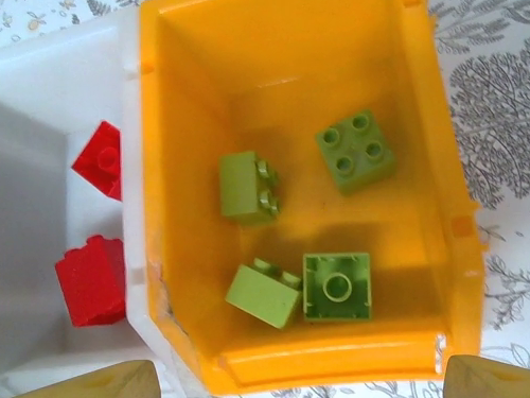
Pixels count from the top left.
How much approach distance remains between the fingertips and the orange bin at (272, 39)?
0.154 m.
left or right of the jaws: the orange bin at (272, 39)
Left.
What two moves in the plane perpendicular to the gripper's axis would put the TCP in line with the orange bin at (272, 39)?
0.012 m to the left, 0.066 m up.
